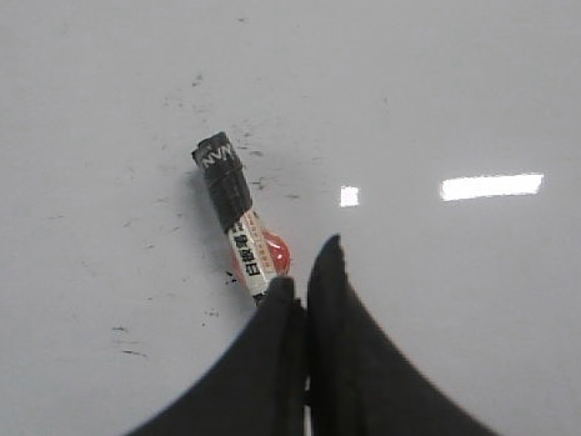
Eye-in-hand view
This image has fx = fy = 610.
depth from camera for the surface at (188, 161)
(A) 12.9 inches
(B) 20.8 inches
-> A
Please report the distance between the lens and the surface at (519, 354).
(A) 12.6 inches
(B) 26.0 inches
-> A
What depth would a depth sensor at the camera report for the surface at (218, 120)?
(A) 12.9 inches
(B) 8.9 inches
(C) 26.9 inches
(D) 18.6 inches
-> A
How far from the camera would you say the surface at (58, 19) is?
(A) 6.4 inches
(B) 13.0 inches
-> B
Can you tell if the surface at (9, 417) is more than 6 inches away from the camera?
(A) No
(B) Yes
-> B
distance from camera to the surface at (1, 208)?
(A) 13.0 inches
(B) 18.5 inches
-> A
Estimate depth: the surface at (429, 269).
(A) 8.8 inches
(B) 6.1 inches
(C) 12.7 inches
(D) 4.2 inches
-> C
